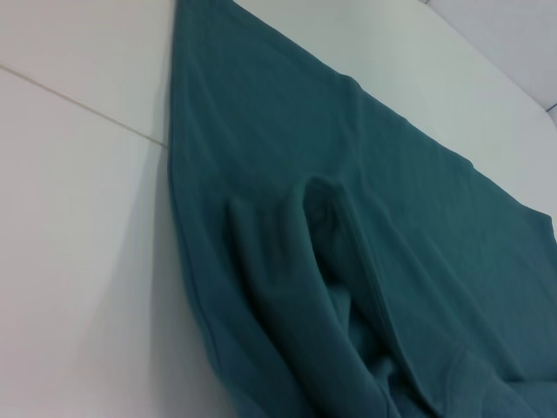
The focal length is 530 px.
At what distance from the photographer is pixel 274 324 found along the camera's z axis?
28.5 cm

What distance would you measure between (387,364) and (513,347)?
16.3 cm

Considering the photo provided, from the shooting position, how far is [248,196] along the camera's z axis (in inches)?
12.90

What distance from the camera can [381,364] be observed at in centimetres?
32.5

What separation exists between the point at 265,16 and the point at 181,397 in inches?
13.85

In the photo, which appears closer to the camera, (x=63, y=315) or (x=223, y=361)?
(x=63, y=315)

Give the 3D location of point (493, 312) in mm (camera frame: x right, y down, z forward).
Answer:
(183, 83, 446)

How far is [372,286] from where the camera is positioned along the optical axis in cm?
33.7

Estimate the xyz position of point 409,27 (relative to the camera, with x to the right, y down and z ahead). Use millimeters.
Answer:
(188, -255, 736)

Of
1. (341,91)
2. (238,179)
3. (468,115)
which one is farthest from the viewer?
(468,115)

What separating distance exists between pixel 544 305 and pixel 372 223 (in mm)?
232

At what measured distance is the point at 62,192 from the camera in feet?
0.81

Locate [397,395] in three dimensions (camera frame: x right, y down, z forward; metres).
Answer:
(0.075, 0.110, 0.322)

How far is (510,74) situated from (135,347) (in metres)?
0.93

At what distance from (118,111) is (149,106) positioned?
0.02m

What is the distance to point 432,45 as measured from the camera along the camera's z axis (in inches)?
30.07

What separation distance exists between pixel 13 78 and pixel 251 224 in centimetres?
14.5

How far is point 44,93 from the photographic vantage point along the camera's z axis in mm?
271

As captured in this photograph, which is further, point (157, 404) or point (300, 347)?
point (300, 347)

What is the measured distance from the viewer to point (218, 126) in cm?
34.3

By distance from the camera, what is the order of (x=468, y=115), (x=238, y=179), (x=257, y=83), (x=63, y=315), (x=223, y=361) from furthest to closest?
(x=468, y=115) > (x=257, y=83) > (x=238, y=179) > (x=223, y=361) > (x=63, y=315)

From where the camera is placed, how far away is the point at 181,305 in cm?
25.7

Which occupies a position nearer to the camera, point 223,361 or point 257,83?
point 223,361
